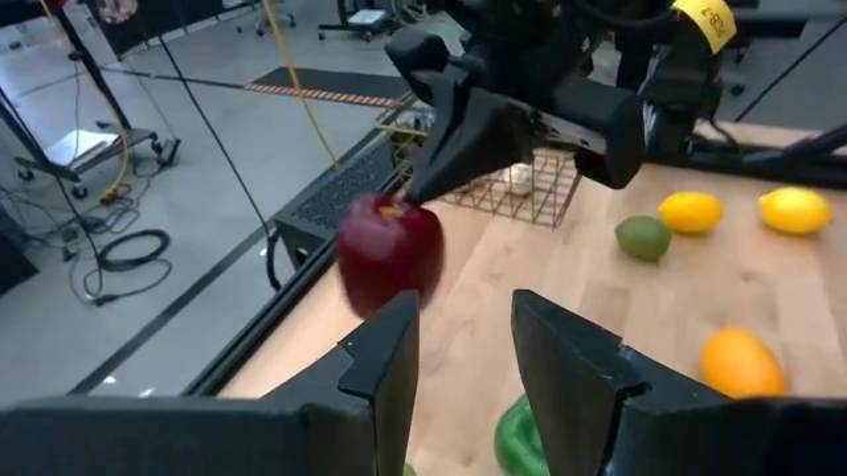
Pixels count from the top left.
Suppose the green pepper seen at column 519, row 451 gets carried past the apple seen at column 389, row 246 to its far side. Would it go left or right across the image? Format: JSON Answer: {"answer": "left"}
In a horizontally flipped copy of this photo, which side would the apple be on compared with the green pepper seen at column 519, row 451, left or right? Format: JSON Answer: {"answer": "right"}
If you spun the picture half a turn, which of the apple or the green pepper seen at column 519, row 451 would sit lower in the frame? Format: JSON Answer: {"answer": "the apple"}
